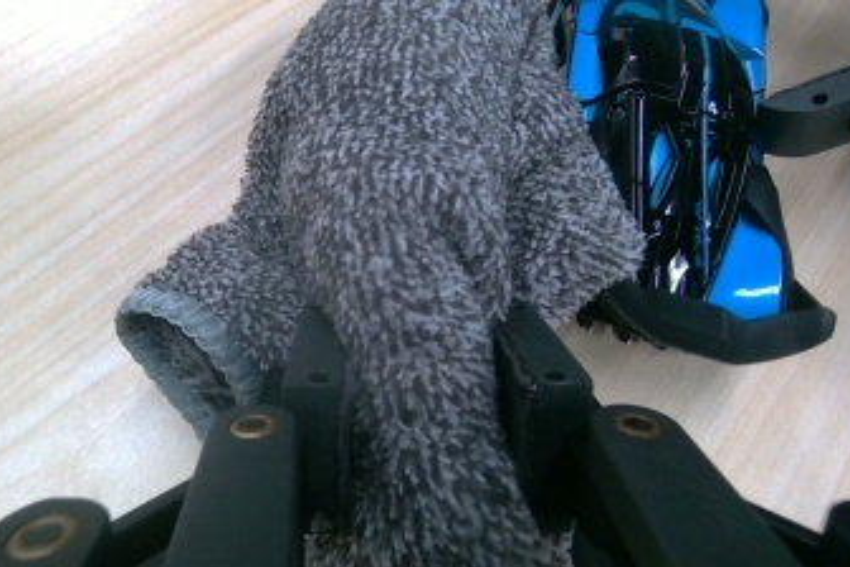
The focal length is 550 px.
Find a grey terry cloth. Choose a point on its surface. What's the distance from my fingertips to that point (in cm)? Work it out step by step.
Where the fingertips would meet: pixel (412, 335), depth ≈ 11.2 cm
Grey terry cloth: pixel (431, 208), depth ≈ 7.9 cm
Forward = object depth - fingertip depth = 7.9 - 11.2 = -3.3 cm
Right of the fingertips ≈ 0.0 cm
Down from the fingertips ≈ -2.0 cm
Straight-line distance = √(forward² + right² + down²) = √((-3.3)² + 0.0² + (-2.0)²) = 3.9 cm
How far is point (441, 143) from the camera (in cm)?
8.2
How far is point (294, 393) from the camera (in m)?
0.070
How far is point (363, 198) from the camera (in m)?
0.079
